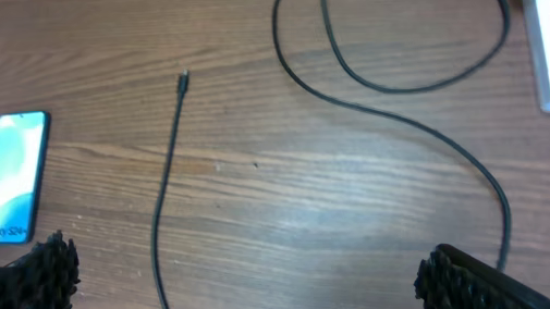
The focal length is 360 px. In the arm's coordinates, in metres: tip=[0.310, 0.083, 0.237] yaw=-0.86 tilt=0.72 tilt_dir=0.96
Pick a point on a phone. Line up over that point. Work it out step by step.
Phone: at (11, 196)
Spot straight below the gripper: (316, 236)
Offset right in the picture ≈ -0.352 m
Offset up in the picture ≈ 0.040 m
Picture right, in the arm's axes = (cos(yaw), sin(yaw)) = (cos(-0.86), sin(-0.86)) = (0.652, -0.758)
Picture up, in the arm's axes = (-sin(yaw), cos(yaw)) = (0.758, 0.652)
Move = offset right × picture right + offset up × picture up = -0.352 × (0.652, -0.758) + 0.040 × (0.758, 0.652) = (-0.199, 0.293) m
Goal = tip + move = (0.310, 0.083) + (-0.199, 0.293) = (0.111, 0.376) m
Length of the move = √((-0.199)² + 0.293²) = 0.354 m
Lined up to begin with (within 0.02 m)? 0.354 ≥ 0.02, so no
